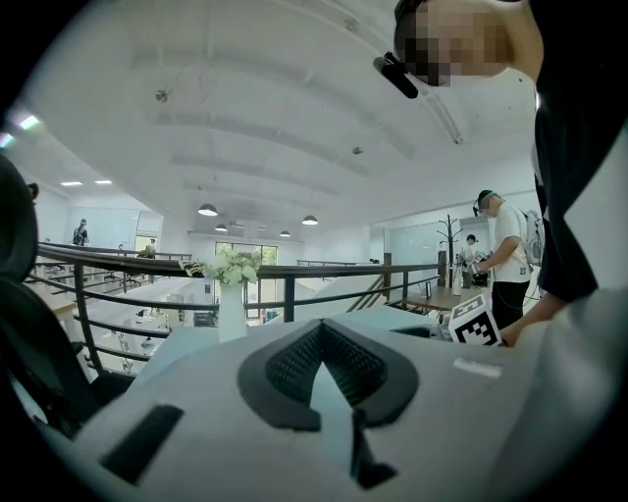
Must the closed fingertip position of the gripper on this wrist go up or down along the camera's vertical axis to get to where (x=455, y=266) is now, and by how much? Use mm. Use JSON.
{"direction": "down", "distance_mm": 195}

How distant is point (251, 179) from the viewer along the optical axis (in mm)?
4312

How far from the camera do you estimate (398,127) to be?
2.256m

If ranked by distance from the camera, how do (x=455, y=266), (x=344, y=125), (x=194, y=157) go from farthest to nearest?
(x=194, y=157) → (x=344, y=125) → (x=455, y=266)

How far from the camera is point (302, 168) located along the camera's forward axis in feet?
13.273

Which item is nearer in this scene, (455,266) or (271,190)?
(455,266)

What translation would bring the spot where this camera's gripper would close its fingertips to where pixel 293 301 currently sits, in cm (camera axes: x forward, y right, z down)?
(78.7, -15.8, 28.2)

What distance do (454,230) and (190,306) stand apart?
5.512m

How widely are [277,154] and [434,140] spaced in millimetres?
3780

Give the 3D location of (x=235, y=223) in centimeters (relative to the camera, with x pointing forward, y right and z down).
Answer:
(582.8, -354.4, -109.5)

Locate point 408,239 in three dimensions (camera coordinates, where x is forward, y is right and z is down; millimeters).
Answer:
(4804, 3248, -314)

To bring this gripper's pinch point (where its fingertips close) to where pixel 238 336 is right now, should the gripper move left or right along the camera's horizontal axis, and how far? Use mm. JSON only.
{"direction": "left", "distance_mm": 251}

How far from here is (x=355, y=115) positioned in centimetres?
207.8

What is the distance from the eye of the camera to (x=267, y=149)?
3.236 metres

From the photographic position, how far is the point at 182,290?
427.6cm

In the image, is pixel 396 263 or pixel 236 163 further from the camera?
pixel 396 263

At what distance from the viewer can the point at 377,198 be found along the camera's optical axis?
407.3cm

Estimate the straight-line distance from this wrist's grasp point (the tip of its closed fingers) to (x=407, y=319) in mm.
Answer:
859

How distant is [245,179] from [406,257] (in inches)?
238.79

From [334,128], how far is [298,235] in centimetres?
477.6

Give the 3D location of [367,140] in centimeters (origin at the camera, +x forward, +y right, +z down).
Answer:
(286.3, 114.1, -248.0)

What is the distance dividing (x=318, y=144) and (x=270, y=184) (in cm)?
225.2

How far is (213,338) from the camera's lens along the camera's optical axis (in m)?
0.437

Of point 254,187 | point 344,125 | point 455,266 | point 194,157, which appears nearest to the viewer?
point 455,266

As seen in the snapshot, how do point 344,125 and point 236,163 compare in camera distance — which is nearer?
point 344,125

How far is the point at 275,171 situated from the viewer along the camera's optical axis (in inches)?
163.87

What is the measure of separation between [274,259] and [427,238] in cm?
581.8
